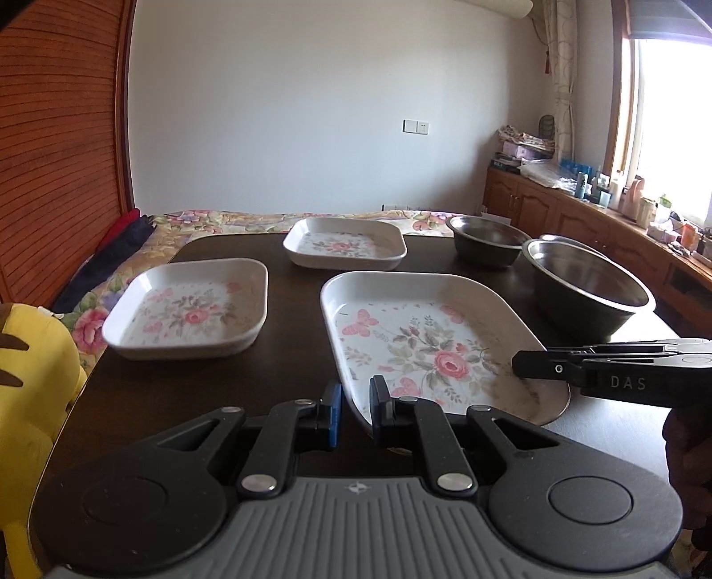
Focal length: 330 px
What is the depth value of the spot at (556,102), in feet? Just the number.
5.1
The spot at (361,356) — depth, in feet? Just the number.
0.7
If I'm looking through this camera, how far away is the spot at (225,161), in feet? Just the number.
6.0
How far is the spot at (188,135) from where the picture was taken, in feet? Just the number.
5.5
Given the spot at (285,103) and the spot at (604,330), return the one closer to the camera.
spot at (604,330)
